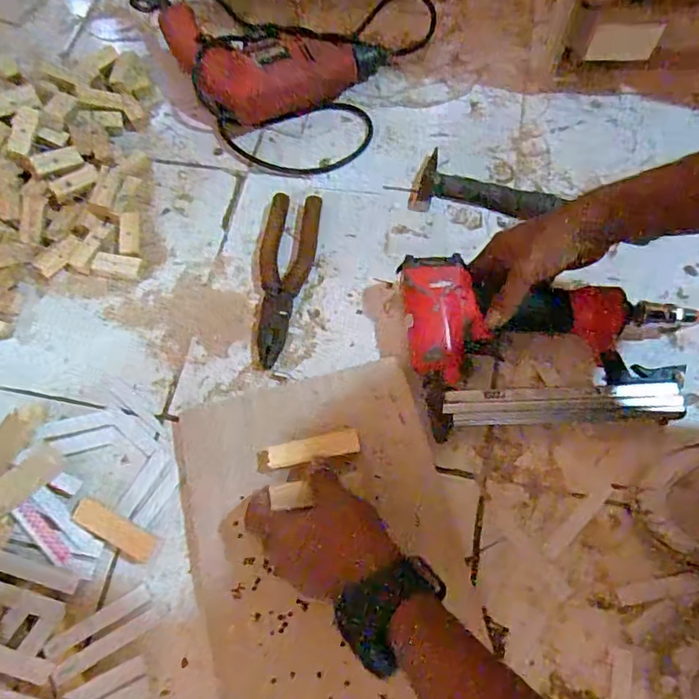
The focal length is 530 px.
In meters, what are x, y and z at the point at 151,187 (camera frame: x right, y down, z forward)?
(-0.224, -0.183, 0.604)

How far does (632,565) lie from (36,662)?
0.469 m

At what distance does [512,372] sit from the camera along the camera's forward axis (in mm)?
479

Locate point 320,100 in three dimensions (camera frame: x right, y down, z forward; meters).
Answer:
(-0.035, -0.303, 0.651)

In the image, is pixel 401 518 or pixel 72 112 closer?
pixel 401 518

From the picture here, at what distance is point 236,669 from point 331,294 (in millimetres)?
342

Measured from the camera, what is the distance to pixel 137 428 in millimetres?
501

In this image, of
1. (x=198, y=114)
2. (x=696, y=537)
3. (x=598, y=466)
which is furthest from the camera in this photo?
(x=198, y=114)

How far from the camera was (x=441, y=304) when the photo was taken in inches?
19.01

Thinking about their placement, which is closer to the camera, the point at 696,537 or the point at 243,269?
the point at 696,537

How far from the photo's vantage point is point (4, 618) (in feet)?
1.316

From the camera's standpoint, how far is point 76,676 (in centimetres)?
40.6

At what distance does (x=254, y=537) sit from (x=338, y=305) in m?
0.236

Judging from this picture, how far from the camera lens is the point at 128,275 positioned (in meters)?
0.561

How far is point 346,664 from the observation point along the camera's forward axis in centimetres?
40.9

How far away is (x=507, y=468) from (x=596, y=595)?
0.389 ft

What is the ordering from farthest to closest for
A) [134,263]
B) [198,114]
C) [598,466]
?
[198,114] > [134,263] > [598,466]

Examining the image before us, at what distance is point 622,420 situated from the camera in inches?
18.25

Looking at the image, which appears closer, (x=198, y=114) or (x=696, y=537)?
(x=696, y=537)

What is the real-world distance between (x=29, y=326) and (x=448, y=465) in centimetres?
44.0

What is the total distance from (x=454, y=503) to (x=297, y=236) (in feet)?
1.046

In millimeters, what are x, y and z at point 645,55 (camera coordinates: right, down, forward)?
(334, -331, 601)

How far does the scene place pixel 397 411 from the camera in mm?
488
